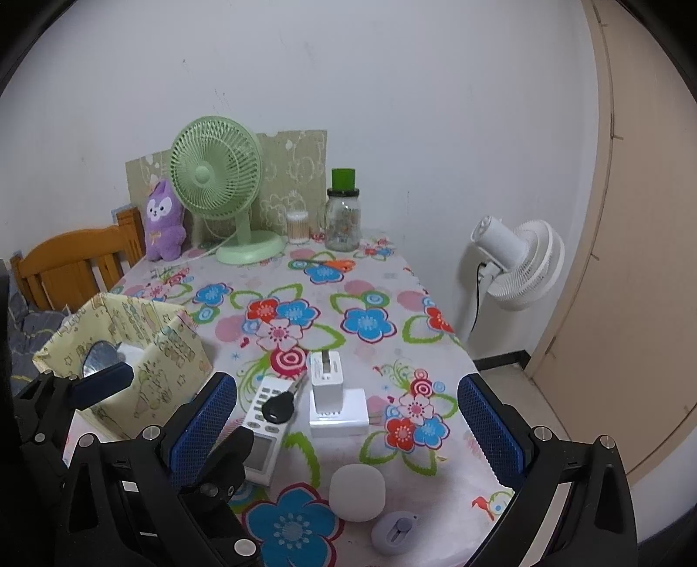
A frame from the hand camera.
farther item, the spot at pixel (x=210, y=424) vs the spot at pixel (x=245, y=114) = the spot at pixel (x=245, y=114)
deeper of the spot at pixel (x=157, y=369) and the spot at pixel (x=350, y=249) = the spot at pixel (x=350, y=249)
Euclidean distance the spot at pixel (x=157, y=369) to the spot at pixel (x=164, y=233) = 19 inches
more remote of the spot at pixel (x=164, y=233) and the spot at pixel (x=478, y=318) = the spot at pixel (x=478, y=318)
dist the spot at pixel (x=350, y=249) to the spot at pixel (x=478, y=318) = 27 inches
distance the spot at pixel (x=304, y=75) to the spot at pixel (x=245, y=114) = 7 inches
